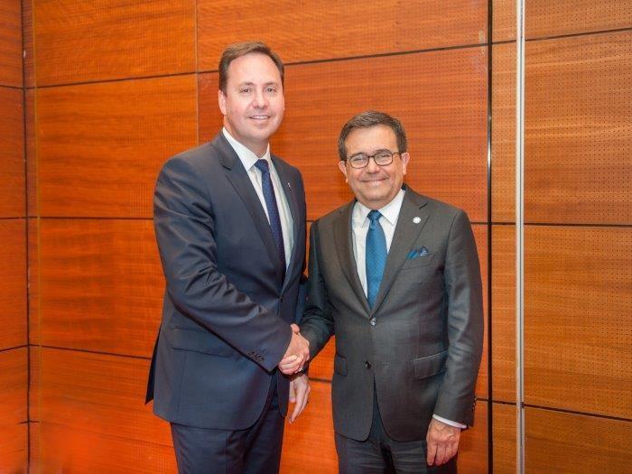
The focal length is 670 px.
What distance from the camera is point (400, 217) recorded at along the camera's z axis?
78.8 inches

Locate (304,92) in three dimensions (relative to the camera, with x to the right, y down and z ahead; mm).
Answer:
(-53, -687, 3167)

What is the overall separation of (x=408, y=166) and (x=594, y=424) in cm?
130

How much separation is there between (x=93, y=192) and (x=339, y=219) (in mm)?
2069

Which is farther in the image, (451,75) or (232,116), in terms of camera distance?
(451,75)

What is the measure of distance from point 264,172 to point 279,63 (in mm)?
374

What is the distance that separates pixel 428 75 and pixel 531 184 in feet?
2.19

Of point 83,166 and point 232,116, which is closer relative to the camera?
point 232,116

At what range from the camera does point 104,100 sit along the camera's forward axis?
144 inches

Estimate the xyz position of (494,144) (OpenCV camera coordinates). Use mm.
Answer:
(749, -390, 2776)

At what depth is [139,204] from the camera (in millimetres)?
3592

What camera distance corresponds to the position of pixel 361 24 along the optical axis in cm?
302

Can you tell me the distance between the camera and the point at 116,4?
3607mm

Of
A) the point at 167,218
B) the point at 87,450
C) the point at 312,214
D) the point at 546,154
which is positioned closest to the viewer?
the point at 167,218

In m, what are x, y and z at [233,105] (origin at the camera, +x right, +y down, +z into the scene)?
(-0.26, -0.42, 2.12)

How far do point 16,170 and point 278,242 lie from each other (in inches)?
92.8

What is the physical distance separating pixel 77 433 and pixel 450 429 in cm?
270

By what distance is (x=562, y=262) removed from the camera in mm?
2597

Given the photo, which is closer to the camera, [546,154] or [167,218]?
[167,218]

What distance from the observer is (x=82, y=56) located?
12.2 ft

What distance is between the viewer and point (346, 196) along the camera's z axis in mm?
3115

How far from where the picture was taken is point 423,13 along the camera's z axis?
9.48ft

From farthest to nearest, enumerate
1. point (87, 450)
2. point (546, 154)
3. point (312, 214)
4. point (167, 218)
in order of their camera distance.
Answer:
point (87, 450), point (312, 214), point (546, 154), point (167, 218)
